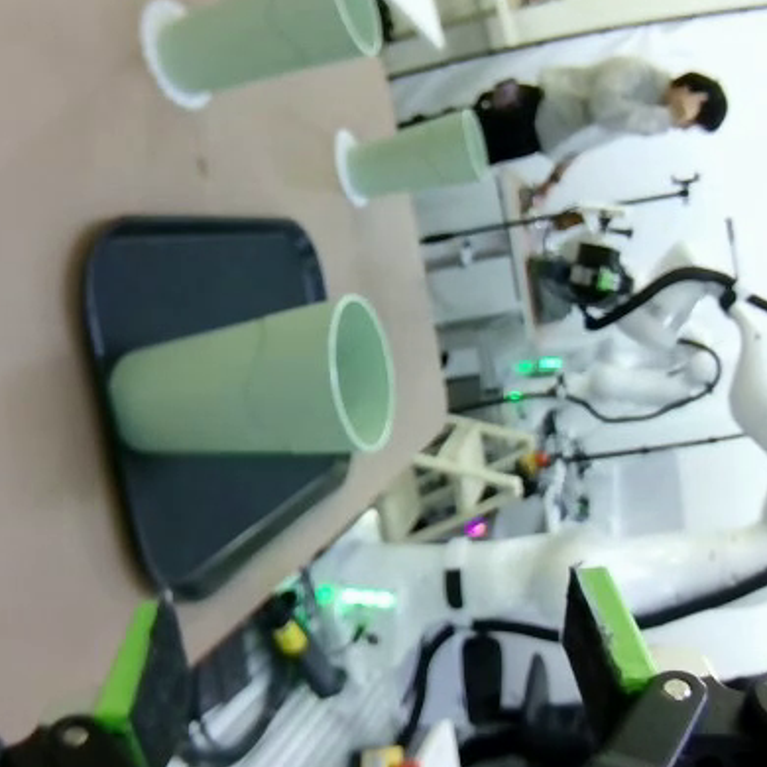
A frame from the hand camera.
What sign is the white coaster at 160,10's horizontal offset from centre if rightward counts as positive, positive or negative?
negative

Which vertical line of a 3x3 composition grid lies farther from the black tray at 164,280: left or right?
right

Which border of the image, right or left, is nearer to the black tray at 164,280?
left

